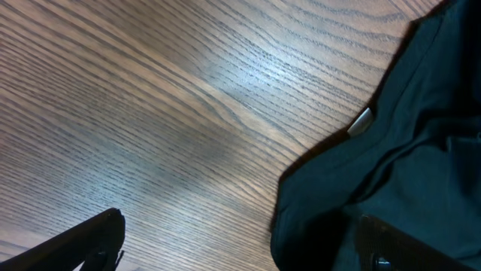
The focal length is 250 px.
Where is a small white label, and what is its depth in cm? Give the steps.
Pixel: (361, 124)
Opposite edges: (350, 135), (372, 113)
Size in the image = √((372 − 350)² + (135 − 113)²) = 31 px
True size ≈ 2.5 cm
Depth = focal length × true size ÷ size in the image = 250 × 2.5 ÷ 31 = 20.2 cm
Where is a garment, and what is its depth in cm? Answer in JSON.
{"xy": [400, 175], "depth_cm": 22.4}
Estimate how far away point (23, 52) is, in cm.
14.7
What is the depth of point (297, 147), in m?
0.200
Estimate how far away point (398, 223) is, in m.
0.241
